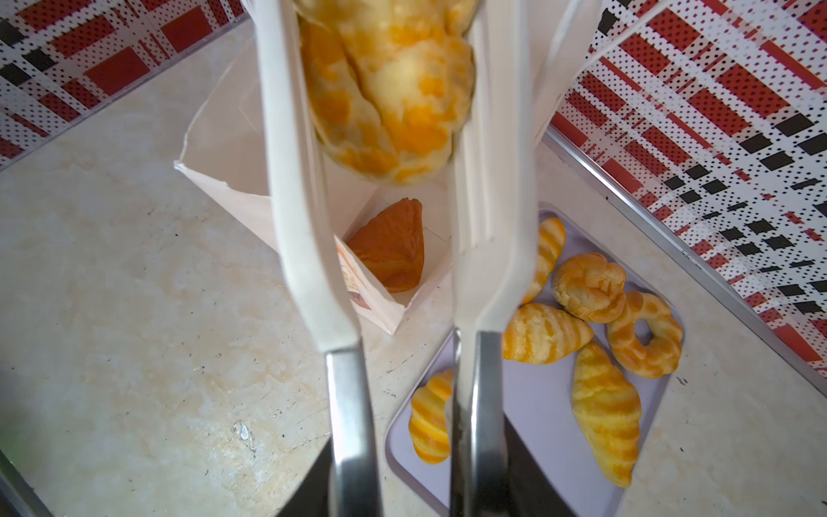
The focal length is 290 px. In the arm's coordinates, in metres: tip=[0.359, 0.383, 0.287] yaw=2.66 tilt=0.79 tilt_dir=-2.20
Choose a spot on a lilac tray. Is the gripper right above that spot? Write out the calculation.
Lilac tray: pixel (536, 403)
Where the gripper would land: (382, 370)
Gap right in the image ≈ 0.193 m
Gap up in the image ≈ -0.038 m
Image right, in the arm's axes = (cos(yaw), sin(yaw)) = (cos(2.66), sin(2.66)) = (-0.886, 0.463)
Image up, in the arm's axes = (-sin(yaw), cos(yaw)) = (-0.463, -0.886)
Move = gap right × image right + gap up × image up = 0.193 × (-0.886, 0.463) + (-0.038) × (-0.463, -0.886) = (-0.153, 0.123) m
New position = tip + move = (0.359, 0.383) + (-0.153, 0.123) = (0.206, 0.506) m
Distance to move = √((-0.153)² + 0.123²) = 0.196 m
Lined up (within 0.02 m)? 0.196 ≥ 0.02, so no
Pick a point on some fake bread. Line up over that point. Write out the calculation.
Fake bread: pixel (606, 412)
Where the gripper would land: (382, 370)
Gap right in the image ≈ 0.250 m
Gap up in the image ≈ -0.042 m
Image right, in the arm's axes = (cos(yaw), sin(yaw)) = (cos(2.66), sin(2.66)) = (-0.886, 0.463)
Image up, in the arm's axes = (-sin(yaw), cos(yaw)) = (-0.463, -0.886)
Move = gap right × image right + gap up × image up = 0.250 × (-0.886, 0.463) + (-0.042) × (-0.463, -0.886) = (-0.202, 0.153) m
New position = tip + move = (0.359, 0.383) + (-0.202, 0.153) = (0.157, 0.536) m
Distance to move = √((-0.202)² + 0.153²) = 0.253 m
Lined up to begin with (within 0.02 m)? 0.253 ≥ 0.02, so no
